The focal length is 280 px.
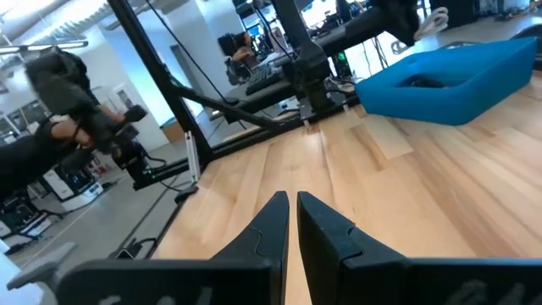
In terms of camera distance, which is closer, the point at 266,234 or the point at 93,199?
the point at 266,234

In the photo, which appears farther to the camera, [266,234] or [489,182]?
[489,182]

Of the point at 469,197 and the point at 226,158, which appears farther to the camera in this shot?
the point at 226,158

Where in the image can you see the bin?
(457,80)

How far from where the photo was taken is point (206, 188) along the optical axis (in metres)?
0.639

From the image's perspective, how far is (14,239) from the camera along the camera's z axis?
3.430m

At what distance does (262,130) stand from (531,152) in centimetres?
57.8

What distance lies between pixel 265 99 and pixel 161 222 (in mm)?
620

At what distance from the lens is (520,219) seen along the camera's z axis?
0.252m

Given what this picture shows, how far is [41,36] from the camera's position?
3793 millimetres

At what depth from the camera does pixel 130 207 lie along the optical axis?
119.76 inches

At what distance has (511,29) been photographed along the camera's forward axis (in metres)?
2.946

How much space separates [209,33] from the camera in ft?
14.953

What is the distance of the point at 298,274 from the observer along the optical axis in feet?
0.998

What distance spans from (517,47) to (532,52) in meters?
0.040

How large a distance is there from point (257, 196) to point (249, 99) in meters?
0.634

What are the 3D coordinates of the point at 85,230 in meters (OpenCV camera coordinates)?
(-2.021, 0.848, 3.004)

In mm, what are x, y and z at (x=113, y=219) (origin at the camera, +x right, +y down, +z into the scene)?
(-1688, 712, 2951)
